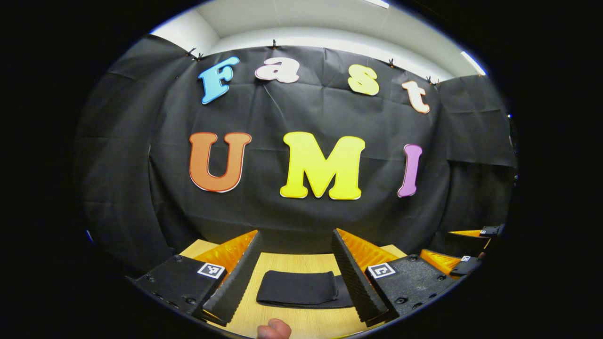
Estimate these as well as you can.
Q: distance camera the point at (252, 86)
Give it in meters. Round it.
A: Approx. 0.58 meters.
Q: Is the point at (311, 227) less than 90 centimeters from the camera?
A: Yes.
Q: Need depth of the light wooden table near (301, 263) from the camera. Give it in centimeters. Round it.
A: Approx. 58 centimeters.
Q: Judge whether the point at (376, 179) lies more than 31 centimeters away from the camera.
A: Yes.
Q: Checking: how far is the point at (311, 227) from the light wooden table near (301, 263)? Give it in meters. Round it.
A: Approx. 0.21 meters.
